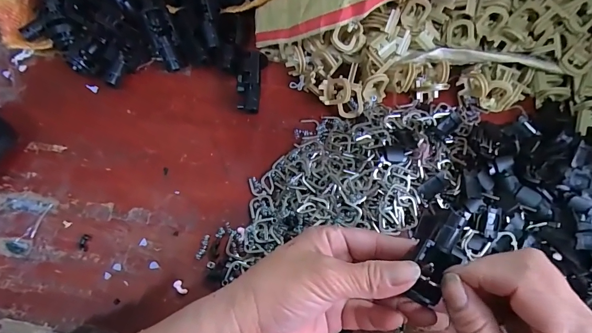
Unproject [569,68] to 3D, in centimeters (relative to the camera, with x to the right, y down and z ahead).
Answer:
(22.8, -8.2, 29.8)

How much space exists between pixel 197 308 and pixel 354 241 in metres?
0.099

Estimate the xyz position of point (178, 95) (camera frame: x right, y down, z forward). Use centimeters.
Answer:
(-10.2, -6.2, 31.1)

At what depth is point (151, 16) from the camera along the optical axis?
30.4cm

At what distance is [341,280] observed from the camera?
0.624ft

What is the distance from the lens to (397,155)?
27.9 cm

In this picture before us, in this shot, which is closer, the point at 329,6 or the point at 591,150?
the point at 329,6

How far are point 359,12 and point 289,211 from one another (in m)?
0.149

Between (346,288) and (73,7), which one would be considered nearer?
(346,288)

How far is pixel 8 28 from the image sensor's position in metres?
0.296

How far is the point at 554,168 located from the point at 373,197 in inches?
5.77

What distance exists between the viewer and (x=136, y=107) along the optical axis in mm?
310

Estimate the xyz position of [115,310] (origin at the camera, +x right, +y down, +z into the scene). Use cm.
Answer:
(-12.6, 10.1, 24.9)

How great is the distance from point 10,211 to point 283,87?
0.778 ft

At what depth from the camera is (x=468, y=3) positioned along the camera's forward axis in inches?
11.85

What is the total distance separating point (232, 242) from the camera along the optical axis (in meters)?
0.267

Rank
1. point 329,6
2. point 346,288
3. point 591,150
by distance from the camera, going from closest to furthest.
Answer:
1. point 346,288
2. point 329,6
3. point 591,150

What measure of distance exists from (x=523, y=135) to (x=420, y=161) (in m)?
0.107

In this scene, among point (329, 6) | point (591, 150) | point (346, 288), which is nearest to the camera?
point (346, 288)

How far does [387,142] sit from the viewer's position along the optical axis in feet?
0.939

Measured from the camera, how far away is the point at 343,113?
30.7 cm

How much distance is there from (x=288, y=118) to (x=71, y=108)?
0.620ft

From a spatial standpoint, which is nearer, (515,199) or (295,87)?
(515,199)
